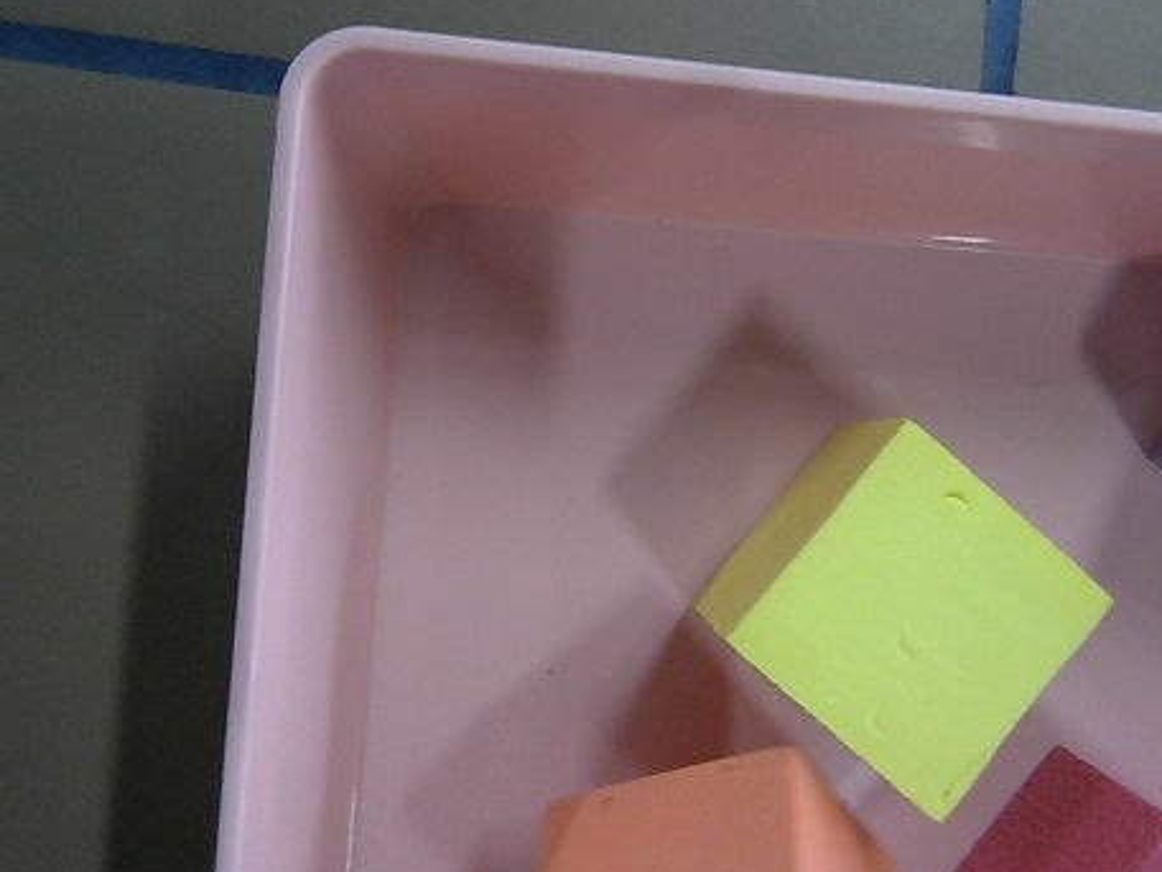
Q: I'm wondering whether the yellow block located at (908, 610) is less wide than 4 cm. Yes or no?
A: no
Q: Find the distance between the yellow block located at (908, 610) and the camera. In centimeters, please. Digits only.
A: 25.6
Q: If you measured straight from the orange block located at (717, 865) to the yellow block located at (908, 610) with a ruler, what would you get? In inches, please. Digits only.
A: 2.6
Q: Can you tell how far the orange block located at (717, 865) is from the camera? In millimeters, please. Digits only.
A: 228
